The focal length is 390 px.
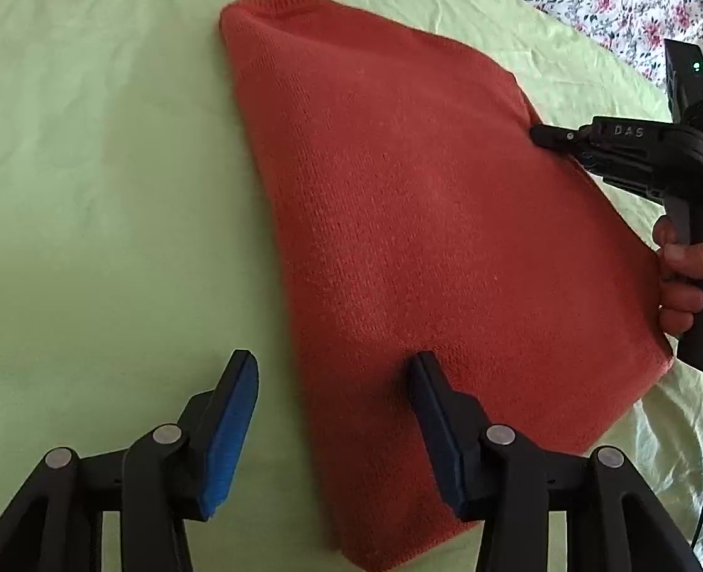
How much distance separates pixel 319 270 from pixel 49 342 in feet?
0.352

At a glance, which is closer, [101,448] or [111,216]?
[101,448]

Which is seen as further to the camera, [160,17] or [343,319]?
[160,17]

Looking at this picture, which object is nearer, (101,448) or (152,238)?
(101,448)

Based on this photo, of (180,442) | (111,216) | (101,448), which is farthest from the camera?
(111,216)

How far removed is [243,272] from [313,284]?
3.2 centimetres

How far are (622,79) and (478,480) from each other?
703mm

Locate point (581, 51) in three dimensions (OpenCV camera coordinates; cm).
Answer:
(35.4, -34.4, 42.7)

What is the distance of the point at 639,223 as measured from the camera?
305 millimetres

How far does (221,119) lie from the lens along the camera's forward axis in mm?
178

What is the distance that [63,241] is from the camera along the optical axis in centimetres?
12.9

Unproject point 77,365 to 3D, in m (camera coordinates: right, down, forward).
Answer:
(-0.098, 0.031, 0.112)

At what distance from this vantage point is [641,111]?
46.2cm

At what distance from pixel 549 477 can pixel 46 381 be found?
15.7 centimetres

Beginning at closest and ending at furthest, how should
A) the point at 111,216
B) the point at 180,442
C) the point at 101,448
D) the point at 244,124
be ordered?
1. the point at 180,442
2. the point at 101,448
3. the point at 111,216
4. the point at 244,124

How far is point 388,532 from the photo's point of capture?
0.351 ft

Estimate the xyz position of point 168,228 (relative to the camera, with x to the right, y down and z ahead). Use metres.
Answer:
(-0.076, -0.023, 0.146)

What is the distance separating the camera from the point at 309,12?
0.214 metres

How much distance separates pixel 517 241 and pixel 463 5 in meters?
0.335

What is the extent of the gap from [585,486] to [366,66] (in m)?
0.218

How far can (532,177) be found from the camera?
0.203 meters

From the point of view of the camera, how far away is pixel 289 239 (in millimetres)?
144

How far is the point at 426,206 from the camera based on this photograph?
0.161m
